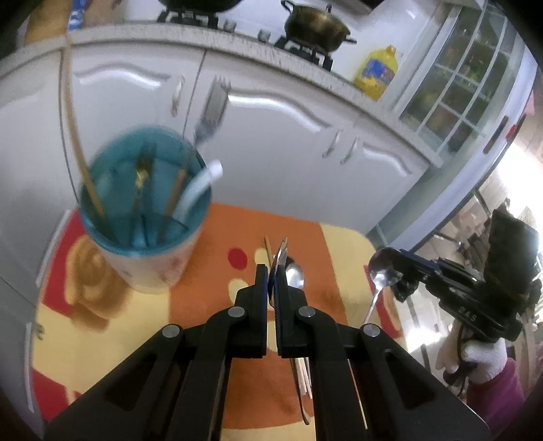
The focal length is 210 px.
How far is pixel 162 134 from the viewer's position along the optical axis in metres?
0.173

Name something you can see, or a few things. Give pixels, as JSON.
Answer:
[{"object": "fork", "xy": [212, 112]}, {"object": "metal spoon", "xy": [281, 252]}]

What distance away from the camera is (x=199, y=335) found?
0.231 feet

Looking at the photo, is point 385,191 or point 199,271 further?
point 385,191

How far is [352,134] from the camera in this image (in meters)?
0.554

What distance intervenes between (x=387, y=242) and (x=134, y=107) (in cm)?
113.6

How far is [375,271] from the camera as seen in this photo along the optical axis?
19.3 cm

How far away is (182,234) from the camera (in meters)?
0.151

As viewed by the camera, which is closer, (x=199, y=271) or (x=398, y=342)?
(x=199, y=271)

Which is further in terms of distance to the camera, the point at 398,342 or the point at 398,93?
the point at 398,93

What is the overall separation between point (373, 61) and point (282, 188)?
0.807 metres

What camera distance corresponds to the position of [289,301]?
8.9 centimetres

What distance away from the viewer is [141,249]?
0.420 ft

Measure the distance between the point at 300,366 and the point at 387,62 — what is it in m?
1.186

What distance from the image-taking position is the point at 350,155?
61.1cm

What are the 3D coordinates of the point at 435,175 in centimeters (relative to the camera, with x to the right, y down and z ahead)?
(73.3, -20.6, 68.2)

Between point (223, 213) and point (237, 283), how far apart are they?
0.395 ft

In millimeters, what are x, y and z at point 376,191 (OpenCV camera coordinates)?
(431, -123, 753)
